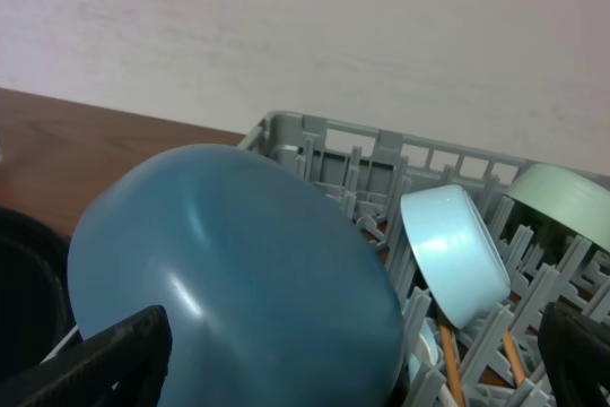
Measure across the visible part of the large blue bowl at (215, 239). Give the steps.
True span: about 16.7 cm
Edge pixels: (69, 275), (385, 275)
Apparent span = 385 - 69 = 316 px
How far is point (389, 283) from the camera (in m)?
0.247
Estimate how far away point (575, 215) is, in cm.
32.9
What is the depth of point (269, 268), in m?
0.165
